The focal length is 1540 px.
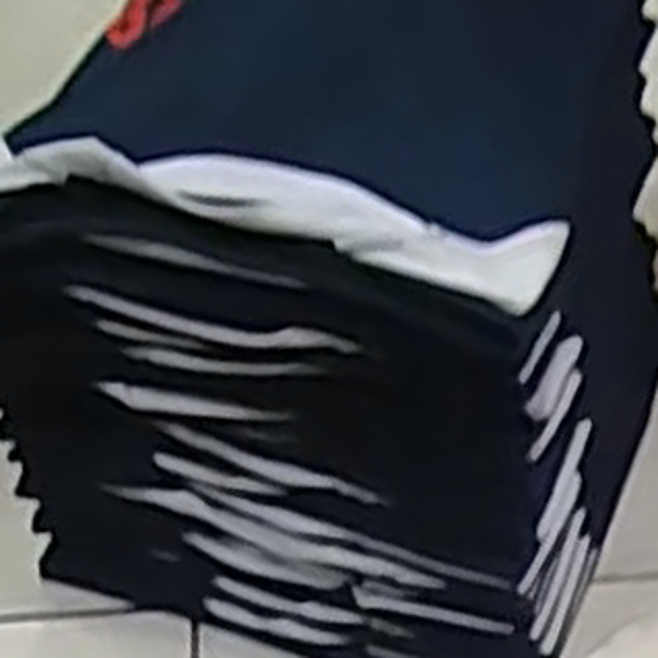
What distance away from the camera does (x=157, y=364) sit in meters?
0.73

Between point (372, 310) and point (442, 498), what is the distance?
13.0 cm

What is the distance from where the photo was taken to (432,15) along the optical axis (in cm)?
82.1

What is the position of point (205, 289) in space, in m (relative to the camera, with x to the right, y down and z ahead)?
(-0.053, -0.017, 0.674)

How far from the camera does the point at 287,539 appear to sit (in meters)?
0.80

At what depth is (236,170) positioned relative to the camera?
29.85 inches

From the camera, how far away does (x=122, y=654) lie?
2.779 ft

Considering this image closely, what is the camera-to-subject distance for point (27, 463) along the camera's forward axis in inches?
33.11

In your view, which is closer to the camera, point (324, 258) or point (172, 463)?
point (324, 258)

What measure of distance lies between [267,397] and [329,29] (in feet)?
0.66

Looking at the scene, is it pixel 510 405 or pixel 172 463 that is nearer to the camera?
pixel 510 405

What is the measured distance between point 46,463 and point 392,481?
0.20 meters

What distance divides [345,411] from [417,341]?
6.8 centimetres

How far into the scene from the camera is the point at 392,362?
0.68m

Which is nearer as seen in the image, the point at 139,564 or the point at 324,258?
the point at 324,258

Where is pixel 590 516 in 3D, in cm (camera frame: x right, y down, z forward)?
(14.9, 10.6, 86.1)

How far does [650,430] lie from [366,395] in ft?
0.99

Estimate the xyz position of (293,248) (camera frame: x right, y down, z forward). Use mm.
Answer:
(-14, -33, 651)

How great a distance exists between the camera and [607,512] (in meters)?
0.89

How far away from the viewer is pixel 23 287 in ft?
2.36

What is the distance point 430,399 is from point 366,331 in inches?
2.01
